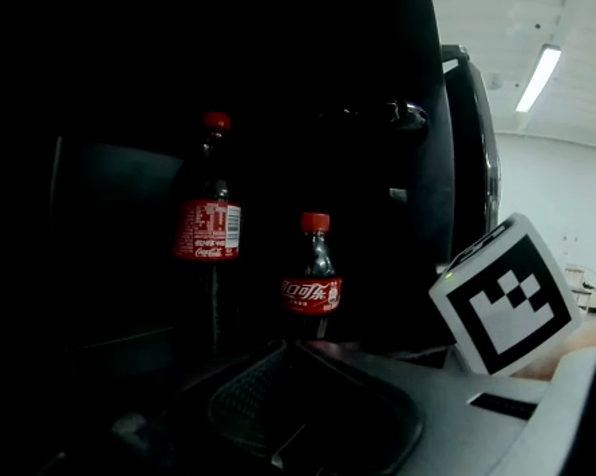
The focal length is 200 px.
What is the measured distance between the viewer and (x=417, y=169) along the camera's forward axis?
203 millimetres

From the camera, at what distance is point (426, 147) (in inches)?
7.76

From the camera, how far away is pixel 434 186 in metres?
0.201

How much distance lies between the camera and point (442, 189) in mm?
199

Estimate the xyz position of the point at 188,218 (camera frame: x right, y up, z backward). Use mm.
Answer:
(-77, 14, -130)

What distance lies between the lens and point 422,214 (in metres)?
0.207

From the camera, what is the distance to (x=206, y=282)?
13.6 centimetres

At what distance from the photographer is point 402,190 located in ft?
0.684

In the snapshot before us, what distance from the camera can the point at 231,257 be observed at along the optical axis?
0.147 m

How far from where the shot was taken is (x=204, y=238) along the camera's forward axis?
13.2 centimetres

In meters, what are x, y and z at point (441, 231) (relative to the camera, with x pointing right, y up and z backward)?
(0.161, 0.007, -0.204)

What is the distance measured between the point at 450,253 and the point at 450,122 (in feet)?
0.498

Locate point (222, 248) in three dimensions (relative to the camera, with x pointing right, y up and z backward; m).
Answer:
(-0.054, -0.007, -0.140)
